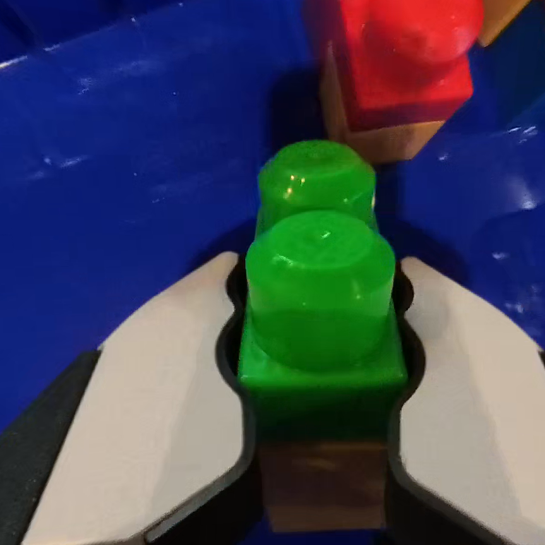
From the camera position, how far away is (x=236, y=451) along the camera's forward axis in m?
0.072

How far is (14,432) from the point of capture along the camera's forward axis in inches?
3.11

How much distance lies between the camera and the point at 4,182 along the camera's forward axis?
188mm

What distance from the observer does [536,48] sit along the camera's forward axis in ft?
0.539

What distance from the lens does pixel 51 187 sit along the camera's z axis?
189 mm

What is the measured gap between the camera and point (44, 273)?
0.614 ft

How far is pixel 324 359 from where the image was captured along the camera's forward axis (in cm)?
8.7
